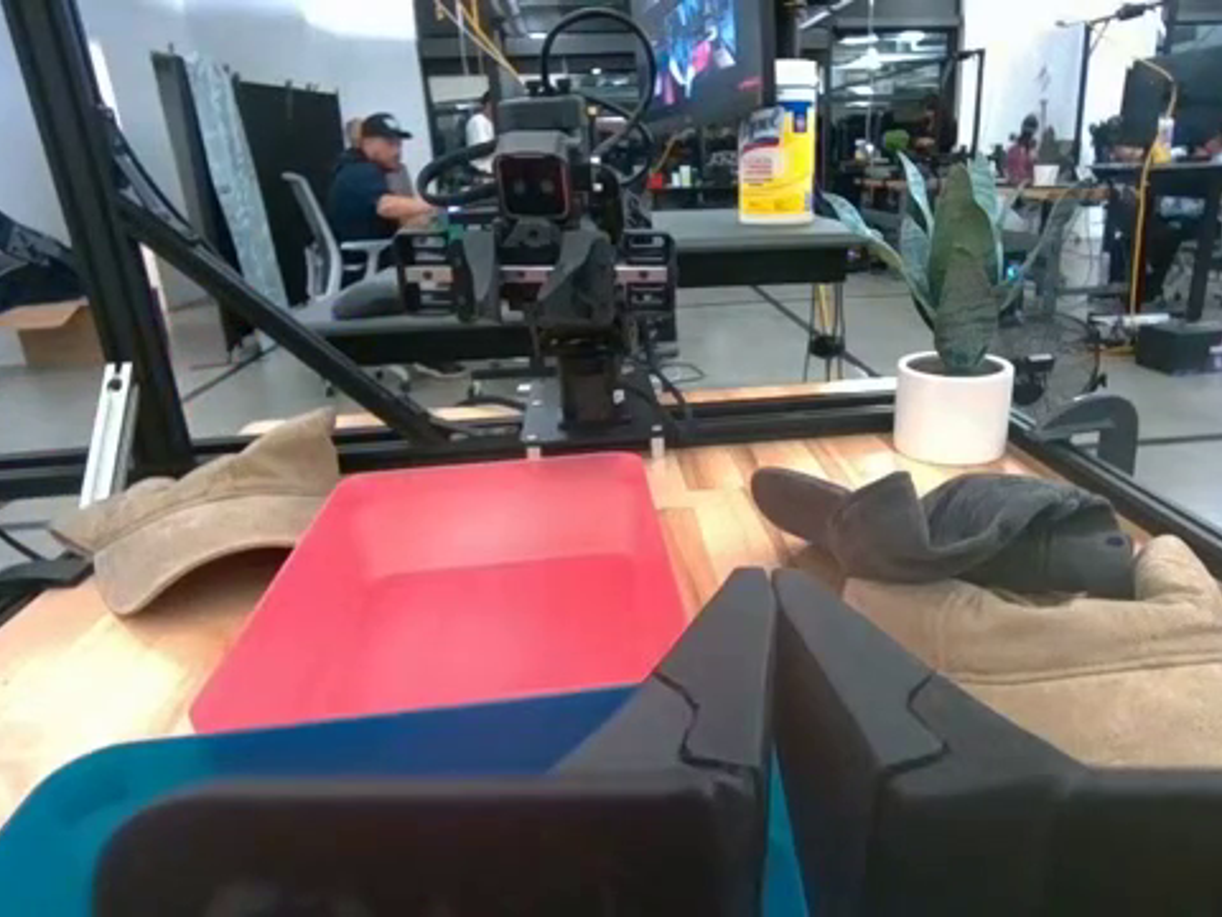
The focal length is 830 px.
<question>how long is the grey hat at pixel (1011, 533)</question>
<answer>It comes to about 20.1 centimeters.</answer>
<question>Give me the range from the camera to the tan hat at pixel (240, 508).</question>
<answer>Its depth is about 53.0 centimeters.</answer>
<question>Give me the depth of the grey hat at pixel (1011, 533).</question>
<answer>It's about 38.1 centimeters away.</answer>
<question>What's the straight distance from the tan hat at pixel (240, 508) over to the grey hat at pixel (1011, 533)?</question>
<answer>Best guess: 46.5 centimeters.</answer>
